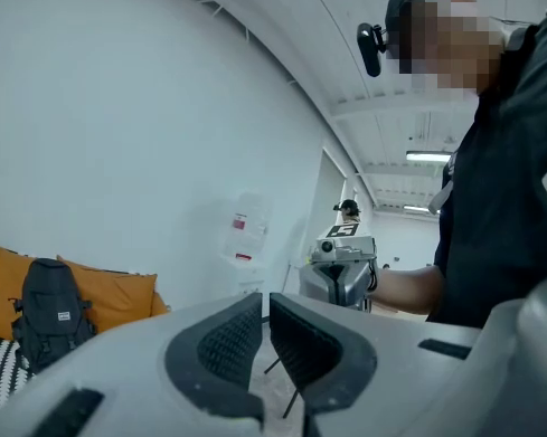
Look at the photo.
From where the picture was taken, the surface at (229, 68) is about 101.3 cm away.
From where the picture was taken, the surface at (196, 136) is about 95.7 cm away.
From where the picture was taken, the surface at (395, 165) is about 278.4 cm away.
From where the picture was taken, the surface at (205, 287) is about 114.5 cm away.
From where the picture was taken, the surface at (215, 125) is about 103.8 cm away.
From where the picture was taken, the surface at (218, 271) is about 110.4 cm away.
